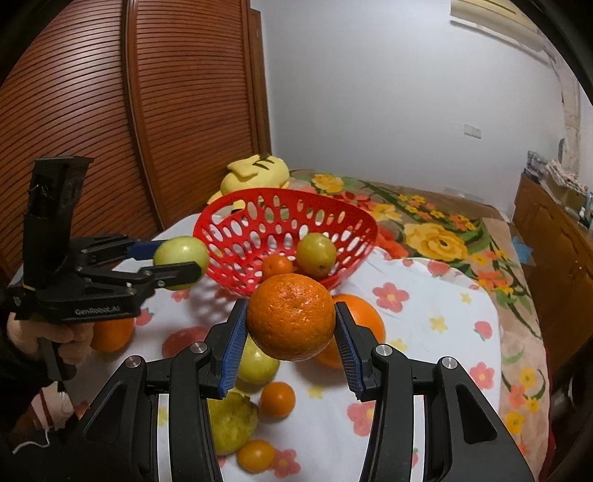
### The spot at pixel (234, 143) closer than the pear-like fruit @ (232, 423)?
A: Yes
B: No
B

### Estimate the true distance between the apple @ (182, 251) and the basket @ (230, 237).
A: 0.38 m
B: 0.77 m
C: 0.19 m
C

### In three-dimensional space, how far apart are the pear-like fruit @ (232, 423) and the spot at pixel (410, 213)?
A: 0.28 m
B: 0.57 m
C: 1.15 m
D: 2.32 m
C

### How far is the green fruit @ (258, 365) from where the picture was taken?
A: 0.38 m
B: 0.20 m
B

### Determine whether the spot at pixel (135, 105) is positioned at a distance of less than 0.3 m from the camera.
A: Yes
B: No
B

### Estimate how far from the lens the apple @ (182, 251) is.
A: 0.18 m
B: 0.08 m
A

